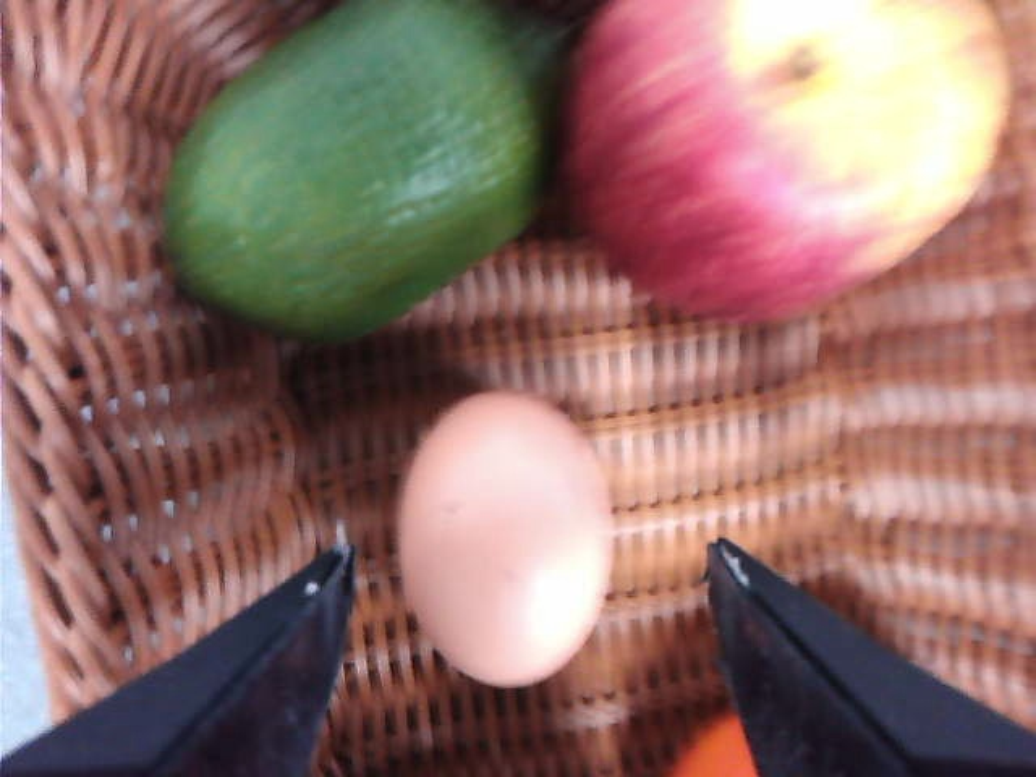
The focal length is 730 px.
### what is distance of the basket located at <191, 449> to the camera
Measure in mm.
143 millimeters

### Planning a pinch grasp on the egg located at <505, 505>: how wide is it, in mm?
43 millimeters

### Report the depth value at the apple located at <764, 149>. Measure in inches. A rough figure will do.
4 inches

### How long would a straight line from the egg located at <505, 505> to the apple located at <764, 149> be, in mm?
76 millimeters

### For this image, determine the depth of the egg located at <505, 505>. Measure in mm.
139 millimeters

